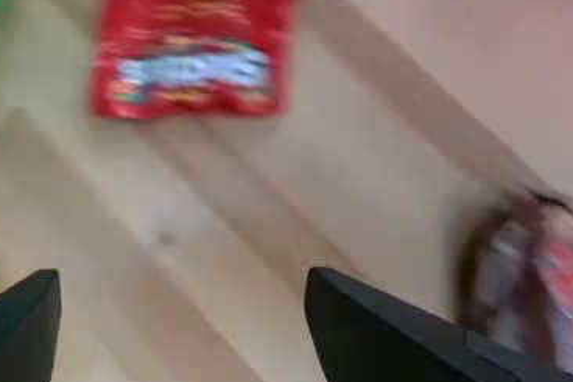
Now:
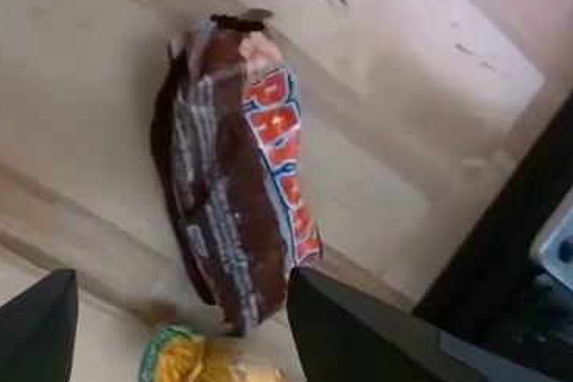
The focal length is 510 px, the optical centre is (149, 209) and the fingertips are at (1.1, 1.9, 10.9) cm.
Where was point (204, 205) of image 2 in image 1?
[488, 320]
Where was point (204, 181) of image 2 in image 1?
[497, 307]
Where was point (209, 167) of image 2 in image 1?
[503, 298]
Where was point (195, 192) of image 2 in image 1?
[487, 313]
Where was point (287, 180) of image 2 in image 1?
out of view
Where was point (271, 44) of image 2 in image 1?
out of view
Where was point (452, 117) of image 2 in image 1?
out of view
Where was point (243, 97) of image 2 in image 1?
[546, 250]
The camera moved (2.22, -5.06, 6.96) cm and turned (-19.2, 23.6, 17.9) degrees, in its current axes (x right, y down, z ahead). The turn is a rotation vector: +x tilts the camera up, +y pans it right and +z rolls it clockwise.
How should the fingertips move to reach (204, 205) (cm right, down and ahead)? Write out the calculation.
In image 1: (488, 320)
Lens distortion: small
Without the rotation = (488, 320) rotated by (19.2, -23.6, -17.9) degrees = (232, 80)
Disparity in y = 80 - 205 = -125 px
Pixels from centre = 80 - 209 = -129 px
Depth = (focal length * move down - pixels from centre * move ahead) / disparity = (510 * (-5.06) - (-129) * 6.96) / (-125) = (-2580.6 - (-897.84)) / (-125) = -1682.76 / (-125) = 13.5 cm
Right of the camera = (x - centre x) * depth / focal length = (204 - 149) * 13.5 / 510 = 1.5 cm
Down from the camera = (y - centre y) * depth / focal length = (205 - 209) * 13.5 / 510 = -0.1 cm
Offset = (right, down, depth) - fingertips = (1.5, -0.1, 13.5) - (1.1, 1.9, 10.9) = (0.4, -2.0, 2.6) cm
Between the fingers? no
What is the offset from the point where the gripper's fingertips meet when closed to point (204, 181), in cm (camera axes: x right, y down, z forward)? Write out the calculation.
In image 1: (497, 307)
Lens distortion: small
Without the rotation = (497, 307) rotated by (19.2, -23.6, -17.9) degrees = (237, 67)
Disparity in y = 67 - 181 = -114 px
Pixels from centre = 67 - 209 = -142 px
Depth = (focal length * move down - pixels from centre * move ahead) / disparity = (510 * (-5.06) - (-142) * 6.96) / (-114) = (-2580.6 - (-988.32)) / (-114) = -1592.28 / (-114) = 14.0 cm
Right of the camera = (x - centre x) * depth / focal length = (204 - 149) * 14.0 / 510 = 1.5 cm
Down from the camera = (y - centre y) * depth / focal length = (181 - 209) * 14.0 / 510 = -0.8 cm
Offset = (right, down, depth) - fingertips = (1.5, -0.8, 14.0) - (1.1, 1.9, 10.9) = (0.4, -2.7, 3.1) cm
Between the fingers? no
